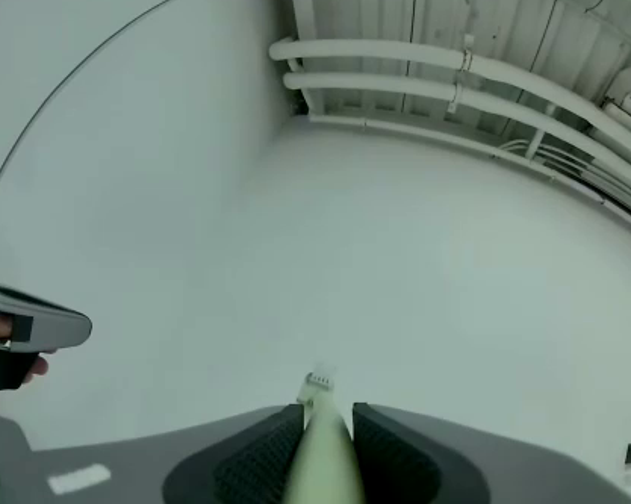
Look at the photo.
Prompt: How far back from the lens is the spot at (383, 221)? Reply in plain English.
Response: 92.2 cm, roughly.

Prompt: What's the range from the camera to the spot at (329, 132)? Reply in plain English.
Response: It's about 132.0 cm away.

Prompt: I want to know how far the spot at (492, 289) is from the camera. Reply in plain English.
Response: 70.6 cm from the camera.

